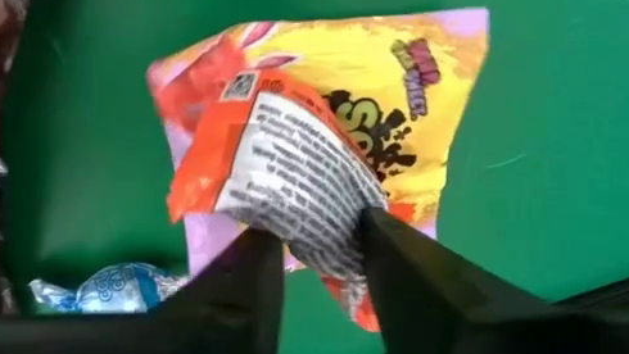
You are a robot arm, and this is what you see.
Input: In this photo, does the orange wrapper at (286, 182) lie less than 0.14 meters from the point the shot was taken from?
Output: Yes.
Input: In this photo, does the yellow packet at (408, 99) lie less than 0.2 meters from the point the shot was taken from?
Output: Yes.
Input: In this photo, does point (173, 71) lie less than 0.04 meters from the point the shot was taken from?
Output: No.
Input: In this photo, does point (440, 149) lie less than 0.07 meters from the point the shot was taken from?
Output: No.
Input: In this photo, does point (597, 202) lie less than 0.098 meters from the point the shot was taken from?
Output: No.
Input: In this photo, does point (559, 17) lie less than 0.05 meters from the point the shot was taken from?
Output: No.
